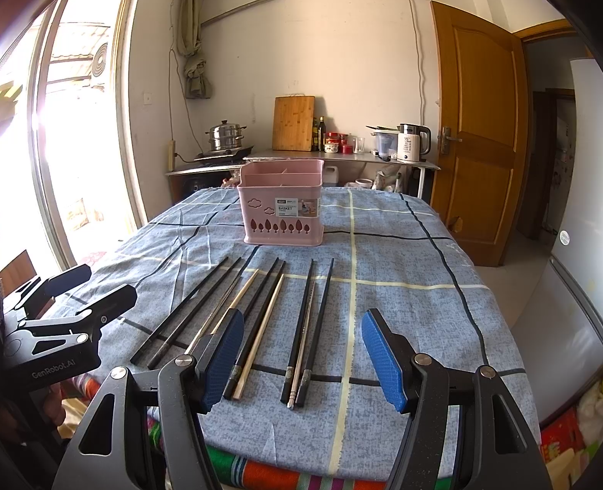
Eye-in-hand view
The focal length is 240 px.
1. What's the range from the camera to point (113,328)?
Roughly 23.1 centimetres
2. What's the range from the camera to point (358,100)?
Roughly 146.7 centimetres
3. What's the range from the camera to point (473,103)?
Roughly 98.7 centimetres
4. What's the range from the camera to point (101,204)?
Roughly 213.4 centimetres
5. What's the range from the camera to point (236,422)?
Roughly 15.3 centimetres
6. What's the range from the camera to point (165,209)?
Roughly 154.0 centimetres
